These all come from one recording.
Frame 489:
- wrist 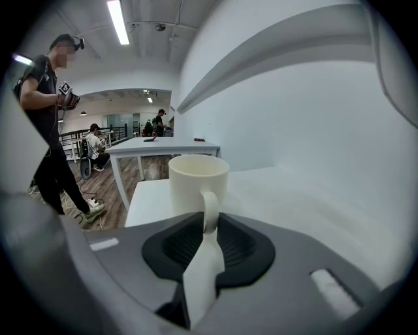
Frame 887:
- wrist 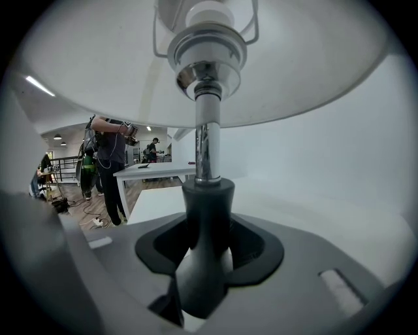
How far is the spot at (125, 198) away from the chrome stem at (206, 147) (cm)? 114.1
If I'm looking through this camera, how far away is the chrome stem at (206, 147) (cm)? 7.6
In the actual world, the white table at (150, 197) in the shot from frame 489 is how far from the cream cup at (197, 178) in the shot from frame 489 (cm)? 13.6
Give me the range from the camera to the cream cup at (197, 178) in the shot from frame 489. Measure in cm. 10.9
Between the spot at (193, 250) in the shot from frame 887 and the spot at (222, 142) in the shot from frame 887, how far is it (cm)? 82.5
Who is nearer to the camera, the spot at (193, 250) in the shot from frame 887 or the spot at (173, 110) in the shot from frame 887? spot at (193, 250) in the shot from frame 887
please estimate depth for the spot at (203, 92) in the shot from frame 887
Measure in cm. 7.3
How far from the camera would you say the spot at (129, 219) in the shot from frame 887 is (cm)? 18.5
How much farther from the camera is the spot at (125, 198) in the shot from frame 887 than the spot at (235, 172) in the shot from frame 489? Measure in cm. 43.1
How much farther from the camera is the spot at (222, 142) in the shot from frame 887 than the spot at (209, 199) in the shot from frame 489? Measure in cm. 74.2
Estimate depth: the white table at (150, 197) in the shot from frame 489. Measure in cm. 17.4
